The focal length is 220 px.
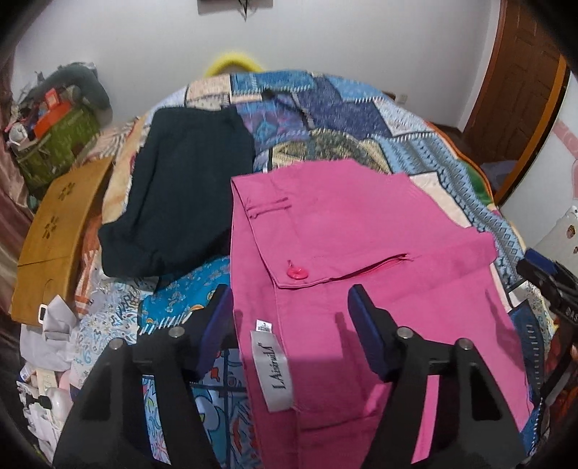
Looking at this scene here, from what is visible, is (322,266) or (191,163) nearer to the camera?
(322,266)

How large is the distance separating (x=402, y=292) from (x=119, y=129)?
1.00 metres

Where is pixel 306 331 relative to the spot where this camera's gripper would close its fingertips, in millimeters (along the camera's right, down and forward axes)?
(11, 29, 3)

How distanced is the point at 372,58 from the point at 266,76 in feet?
3.48

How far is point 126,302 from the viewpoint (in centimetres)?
23.9

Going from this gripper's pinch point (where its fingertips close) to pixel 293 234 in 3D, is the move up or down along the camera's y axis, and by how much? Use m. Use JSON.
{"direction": "up", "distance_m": 0.033}

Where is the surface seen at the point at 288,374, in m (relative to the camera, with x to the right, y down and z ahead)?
(-0.001, 0.080, 0.107)

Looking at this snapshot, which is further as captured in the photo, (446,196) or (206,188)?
(446,196)

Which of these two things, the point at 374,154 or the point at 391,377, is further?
the point at 374,154

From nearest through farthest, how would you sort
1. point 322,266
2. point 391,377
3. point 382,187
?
point 391,377
point 322,266
point 382,187

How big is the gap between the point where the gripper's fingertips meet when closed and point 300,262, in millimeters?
52

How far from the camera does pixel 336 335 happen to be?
0.13 meters

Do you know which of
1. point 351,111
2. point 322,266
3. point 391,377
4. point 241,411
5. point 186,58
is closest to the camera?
point 391,377

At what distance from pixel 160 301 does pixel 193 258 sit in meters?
0.07

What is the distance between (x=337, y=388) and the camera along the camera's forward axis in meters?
0.10

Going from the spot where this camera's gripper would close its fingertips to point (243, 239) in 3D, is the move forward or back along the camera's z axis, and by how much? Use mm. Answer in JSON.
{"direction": "forward", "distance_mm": 71}

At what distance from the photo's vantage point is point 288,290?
16.0 cm

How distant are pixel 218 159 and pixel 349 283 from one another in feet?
0.82

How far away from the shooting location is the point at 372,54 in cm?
104.1

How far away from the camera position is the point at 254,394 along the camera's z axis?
9.8 cm

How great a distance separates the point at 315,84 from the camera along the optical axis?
52.7cm

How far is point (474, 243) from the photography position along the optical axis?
0.20 metres

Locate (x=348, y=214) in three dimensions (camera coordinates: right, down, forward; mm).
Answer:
(64, -20, 238)

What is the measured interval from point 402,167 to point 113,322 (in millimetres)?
547

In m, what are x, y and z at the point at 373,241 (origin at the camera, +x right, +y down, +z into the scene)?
(0.081, 0.009, 0.207)

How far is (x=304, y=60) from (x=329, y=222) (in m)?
1.34

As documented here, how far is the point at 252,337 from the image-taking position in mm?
128
